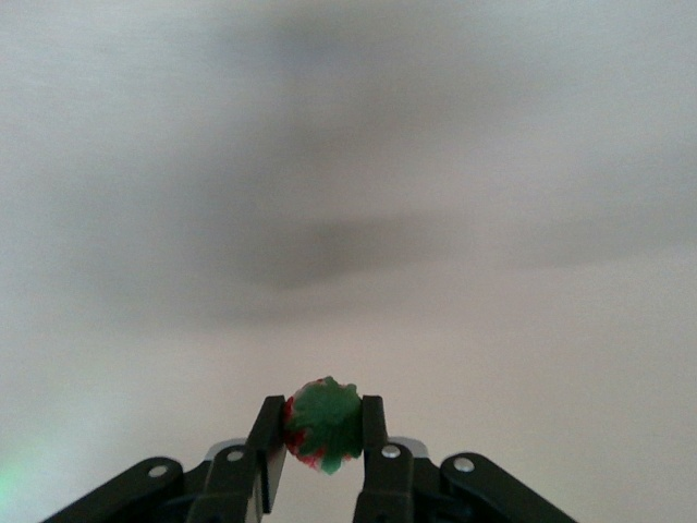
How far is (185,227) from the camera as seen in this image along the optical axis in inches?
11.47

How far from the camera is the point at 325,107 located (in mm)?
232

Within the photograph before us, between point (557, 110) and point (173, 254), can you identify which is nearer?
point (557, 110)

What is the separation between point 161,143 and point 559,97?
0.23 m

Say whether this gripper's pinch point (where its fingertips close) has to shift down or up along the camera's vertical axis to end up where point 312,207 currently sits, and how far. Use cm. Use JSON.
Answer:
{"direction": "up", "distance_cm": 9.5}

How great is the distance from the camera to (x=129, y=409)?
0.41m

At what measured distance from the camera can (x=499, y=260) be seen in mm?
263

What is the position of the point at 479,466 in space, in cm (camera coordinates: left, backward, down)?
(-3.3, -10.6, 5.2)

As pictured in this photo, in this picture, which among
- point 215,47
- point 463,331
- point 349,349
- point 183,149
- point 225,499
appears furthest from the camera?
point 349,349

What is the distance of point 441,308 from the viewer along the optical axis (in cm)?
29.0

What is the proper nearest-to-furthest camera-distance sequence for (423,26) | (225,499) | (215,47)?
(225,499) < (423,26) < (215,47)

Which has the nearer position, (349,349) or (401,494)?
(401,494)

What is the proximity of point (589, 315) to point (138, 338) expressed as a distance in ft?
1.14

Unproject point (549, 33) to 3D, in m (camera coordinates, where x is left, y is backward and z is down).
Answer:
(-0.092, -0.193, -0.107)

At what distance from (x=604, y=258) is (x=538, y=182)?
65 millimetres

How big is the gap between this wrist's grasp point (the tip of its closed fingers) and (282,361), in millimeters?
188

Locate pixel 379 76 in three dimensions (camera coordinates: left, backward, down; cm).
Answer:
(-1.5, -21.9, -9.7)

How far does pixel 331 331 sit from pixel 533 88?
8.12 inches

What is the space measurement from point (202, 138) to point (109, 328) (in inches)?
7.93

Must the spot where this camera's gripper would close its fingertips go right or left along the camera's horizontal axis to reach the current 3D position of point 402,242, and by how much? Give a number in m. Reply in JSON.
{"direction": "right", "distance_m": 0.043}

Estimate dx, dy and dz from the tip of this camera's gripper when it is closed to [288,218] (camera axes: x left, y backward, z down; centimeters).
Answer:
(3.0, -11.0, -8.9)

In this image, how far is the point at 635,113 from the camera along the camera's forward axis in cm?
20.4

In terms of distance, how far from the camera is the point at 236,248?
293 millimetres

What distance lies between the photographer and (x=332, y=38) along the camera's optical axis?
0.21 metres

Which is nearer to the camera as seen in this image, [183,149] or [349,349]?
[183,149]

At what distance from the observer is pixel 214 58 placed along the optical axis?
22.9 cm

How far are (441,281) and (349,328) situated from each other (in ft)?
0.26
